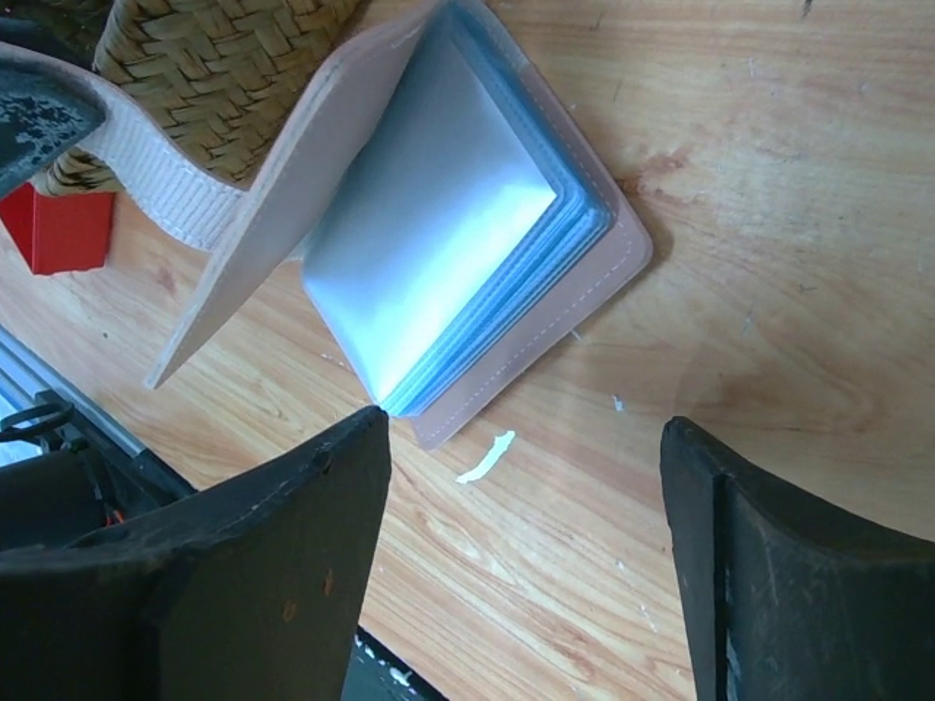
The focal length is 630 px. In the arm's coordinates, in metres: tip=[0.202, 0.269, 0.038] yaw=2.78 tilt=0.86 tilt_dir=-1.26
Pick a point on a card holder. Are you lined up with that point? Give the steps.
Card holder: at (433, 249)
Spot straight below the gripper: (581, 396)
Gap right in the picture ≈ -0.035 m
Gap up in the picture ≈ 0.039 m
Picture right, in the arm's axes = (cos(yaw), sin(yaw)) = (cos(2.78), sin(2.78)) = (-0.935, 0.354)
Picture up, in the arm's axes = (-sin(yaw), cos(yaw)) = (-0.354, -0.935)
Move = gap right · picture right + gap up · picture up = -0.035 · (-0.935, 0.354) + 0.039 · (-0.354, -0.935) = (0.019, -0.049) m
Goal = tip + move = (0.202, 0.269) + (0.019, -0.049) = (0.221, 0.220) m
Length of the move = √(0.019² + (-0.049)²) = 0.053 m
Lined up (within 0.02 m)? 0.053 ≥ 0.02, so no
